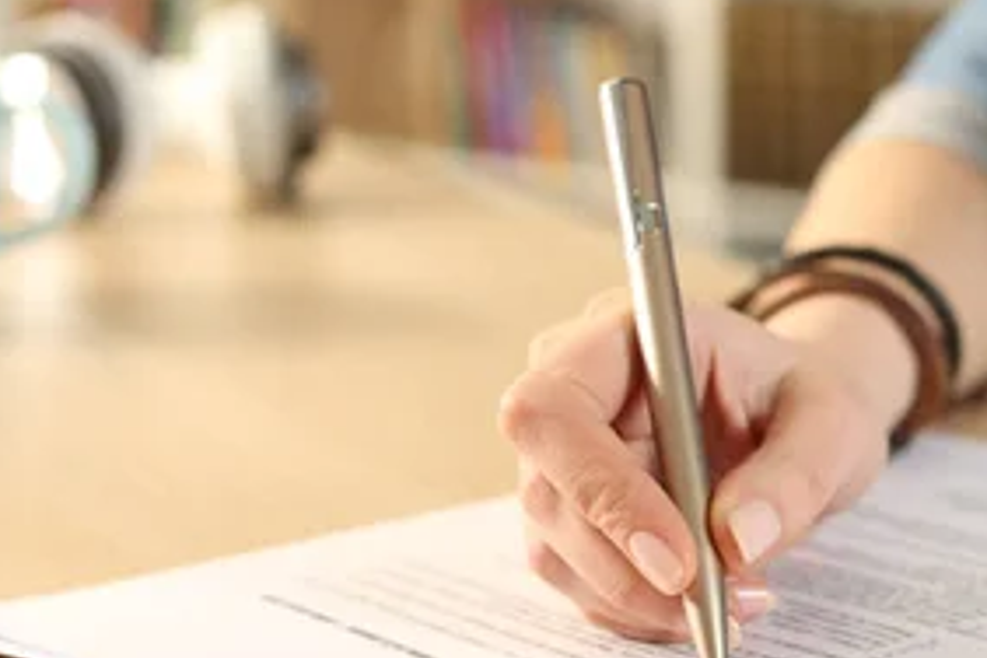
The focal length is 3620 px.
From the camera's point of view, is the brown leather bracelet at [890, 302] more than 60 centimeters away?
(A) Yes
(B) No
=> (A) Yes
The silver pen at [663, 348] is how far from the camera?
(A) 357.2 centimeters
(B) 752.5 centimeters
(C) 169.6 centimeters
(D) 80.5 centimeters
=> (D) 80.5 centimeters
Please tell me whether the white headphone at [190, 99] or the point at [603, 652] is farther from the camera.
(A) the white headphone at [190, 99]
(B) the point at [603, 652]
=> (A) the white headphone at [190, 99]
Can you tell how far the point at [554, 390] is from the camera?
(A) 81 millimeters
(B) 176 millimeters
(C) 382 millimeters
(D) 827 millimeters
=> (D) 827 millimeters
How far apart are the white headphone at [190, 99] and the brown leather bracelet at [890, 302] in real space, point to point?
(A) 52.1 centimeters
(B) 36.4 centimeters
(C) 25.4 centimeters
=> (A) 52.1 centimeters
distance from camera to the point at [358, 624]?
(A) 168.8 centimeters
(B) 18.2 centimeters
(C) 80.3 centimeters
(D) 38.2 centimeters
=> (C) 80.3 centimeters
